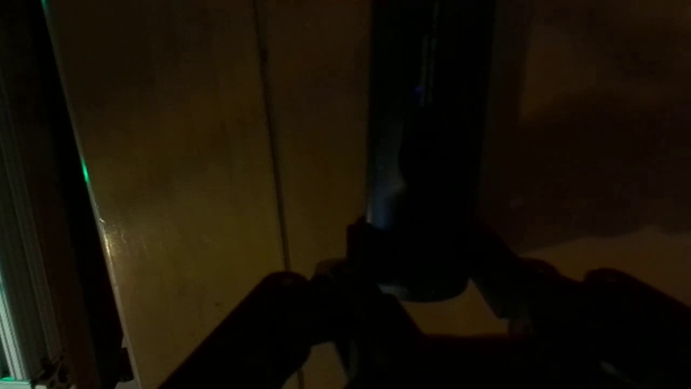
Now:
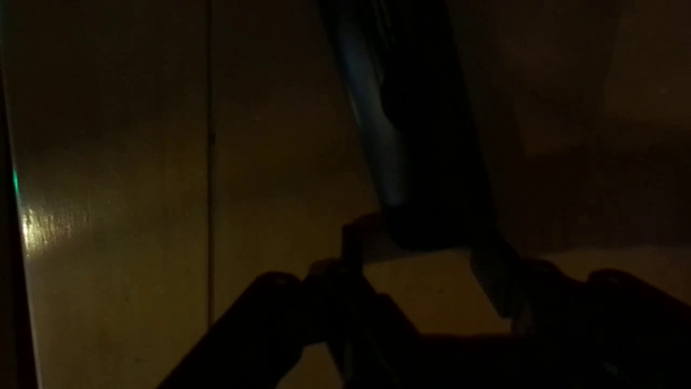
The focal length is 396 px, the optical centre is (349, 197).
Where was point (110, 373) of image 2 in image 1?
[193, 318]
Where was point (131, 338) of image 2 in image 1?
[209, 280]
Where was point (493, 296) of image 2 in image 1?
on the gripper
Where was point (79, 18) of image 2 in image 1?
out of view
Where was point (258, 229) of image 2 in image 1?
[323, 144]
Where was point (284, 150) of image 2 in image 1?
[340, 50]
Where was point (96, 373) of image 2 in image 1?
[179, 320]
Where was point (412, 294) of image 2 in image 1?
[495, 194]
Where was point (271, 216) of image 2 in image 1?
[335, 128]
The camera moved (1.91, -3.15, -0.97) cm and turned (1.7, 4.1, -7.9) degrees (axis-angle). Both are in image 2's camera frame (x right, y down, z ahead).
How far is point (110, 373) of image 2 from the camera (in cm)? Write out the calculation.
In image 1: (193, 318)
Lens distortion: small
Without the rotation = (193, 318) rotated by (-1.7, -4.1, 7.9) degrees = (141, 310)
Parallax in y = 310 - 373 = -63 px
Pixels from centre = 310 - 197 = 113 px
Depth = (focal length * move down - pixels from centre * move ahead) / parallax = (396 * (-3.15) - 113 * (-0.97)) / (-63) = (-1247.4 - (-109.61)) / (-63) = -1137.79 / (-63) = 18.1 cm
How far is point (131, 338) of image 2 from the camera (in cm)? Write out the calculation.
In image 1: (209, 280)
Lens distortion: small
Without the rotation = (209, 280) rotated by (-1.7, -4.1, 7.9) degrees = (164, 272)
Parallax in y = 272 - 338 = -66 px
Pixels from centre = 272 - 197 = 75 px
Depth = (focal length * move down - pixels from centre * move ahead) / parallax = (396 * (-3.15) - 75 * (-0.97)) / (-66) = (-1247.4 - (-72.75)) / (-66) = -1174.65 / (-66) = 17.8 cm
